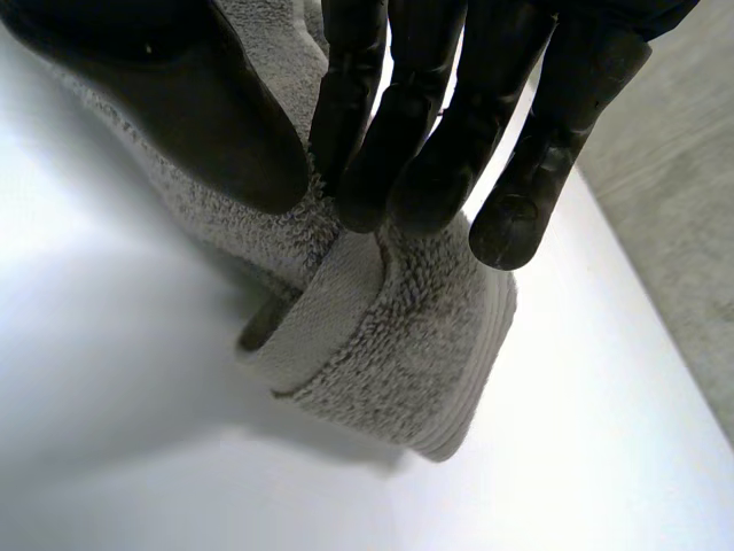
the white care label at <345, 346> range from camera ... not in frame
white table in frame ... yes
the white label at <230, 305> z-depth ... can't see any white label
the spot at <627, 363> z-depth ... 19 inches
